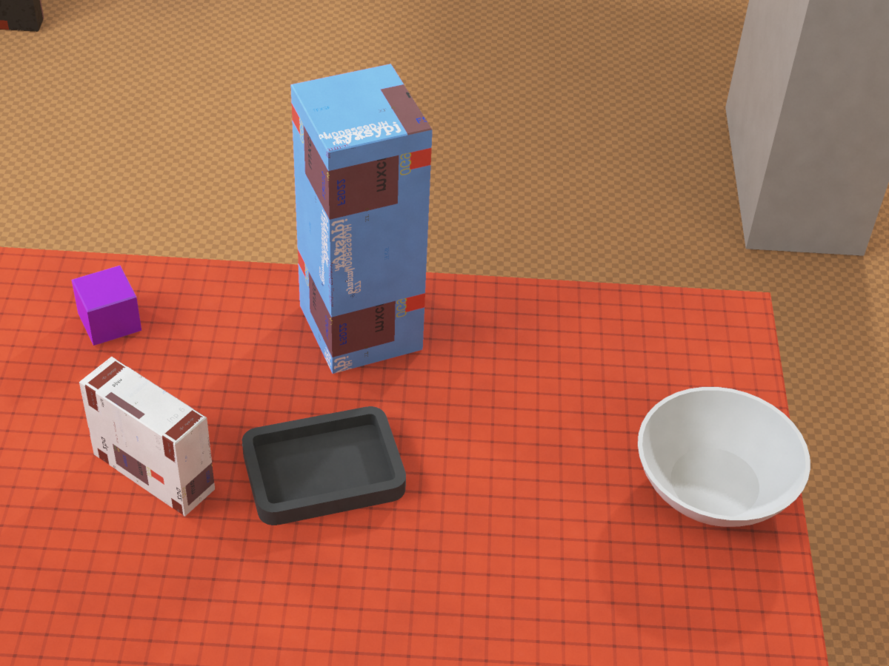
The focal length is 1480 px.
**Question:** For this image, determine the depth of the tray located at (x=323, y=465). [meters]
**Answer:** It's about 1.006 m away.

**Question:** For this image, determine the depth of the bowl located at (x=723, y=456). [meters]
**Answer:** It's about 1.025 m away.

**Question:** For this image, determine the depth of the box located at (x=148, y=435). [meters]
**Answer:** It's about 0.937 m away.

